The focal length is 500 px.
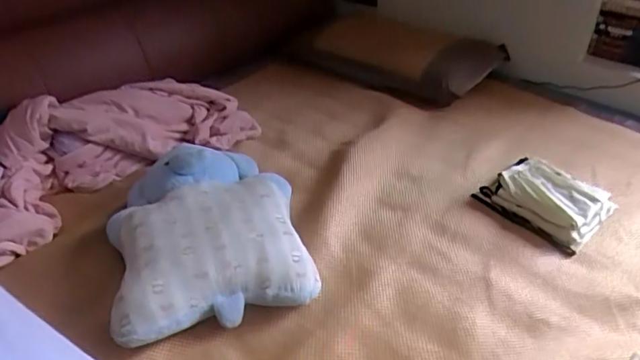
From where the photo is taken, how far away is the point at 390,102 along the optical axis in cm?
156.1

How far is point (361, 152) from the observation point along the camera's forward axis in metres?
1.25

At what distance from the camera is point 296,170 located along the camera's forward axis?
52.80 inches

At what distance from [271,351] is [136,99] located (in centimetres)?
78.9

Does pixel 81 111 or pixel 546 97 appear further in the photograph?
pixel 546 97

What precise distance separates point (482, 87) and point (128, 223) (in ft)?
3.76

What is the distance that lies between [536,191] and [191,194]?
76.4 cm

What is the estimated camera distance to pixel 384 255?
3.533ft

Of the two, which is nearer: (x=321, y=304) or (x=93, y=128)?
(x=321, y=304)

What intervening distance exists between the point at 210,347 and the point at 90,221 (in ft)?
1.48

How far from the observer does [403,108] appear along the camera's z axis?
1.56 metres

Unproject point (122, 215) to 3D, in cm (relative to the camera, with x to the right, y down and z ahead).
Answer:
(-40.6, 7.4, 103.4)

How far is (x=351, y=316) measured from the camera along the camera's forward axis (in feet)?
3.06

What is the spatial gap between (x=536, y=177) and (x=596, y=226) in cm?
17.1

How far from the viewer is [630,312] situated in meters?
0.92

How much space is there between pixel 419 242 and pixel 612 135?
2.292 ft

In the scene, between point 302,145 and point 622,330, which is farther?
point 302,145

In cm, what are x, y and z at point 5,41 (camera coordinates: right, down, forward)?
(-88.7, -39.2, 141.7)

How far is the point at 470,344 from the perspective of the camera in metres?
0.88

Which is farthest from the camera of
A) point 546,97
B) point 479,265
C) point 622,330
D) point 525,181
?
point 546,97

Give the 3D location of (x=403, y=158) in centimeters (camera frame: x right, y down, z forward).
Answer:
(21.8, -5.7, 130.6)

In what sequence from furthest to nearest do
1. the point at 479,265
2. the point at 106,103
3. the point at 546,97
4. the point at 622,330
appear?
the point at 546,97 > the point at 106,103 > the point at 479,265 > the point at 622,330

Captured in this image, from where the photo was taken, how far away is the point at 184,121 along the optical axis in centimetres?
135.1
